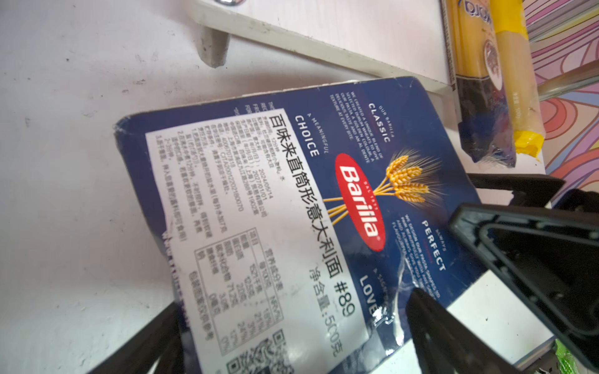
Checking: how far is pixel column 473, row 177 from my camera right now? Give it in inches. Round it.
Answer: 6 in
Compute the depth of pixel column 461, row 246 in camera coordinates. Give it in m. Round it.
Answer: 0.13 m
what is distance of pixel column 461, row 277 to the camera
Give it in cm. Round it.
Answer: 12 cm
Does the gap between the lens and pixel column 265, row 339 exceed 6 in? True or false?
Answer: false
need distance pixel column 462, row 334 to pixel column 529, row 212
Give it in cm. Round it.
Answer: 8 cm
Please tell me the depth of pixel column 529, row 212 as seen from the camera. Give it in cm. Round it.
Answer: 10 cm
